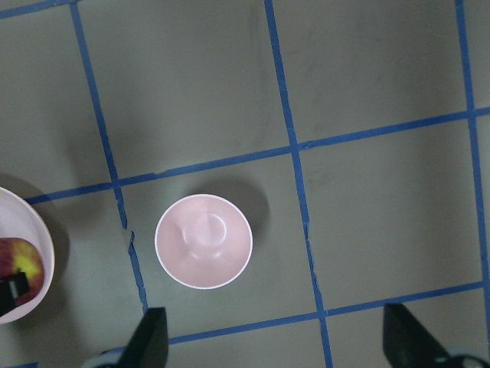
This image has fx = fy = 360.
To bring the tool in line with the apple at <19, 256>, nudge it left.
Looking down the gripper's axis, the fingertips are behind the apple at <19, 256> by twenty-two centimetres.
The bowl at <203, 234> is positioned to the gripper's left.
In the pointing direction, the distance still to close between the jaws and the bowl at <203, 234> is thirty-two centimetres.
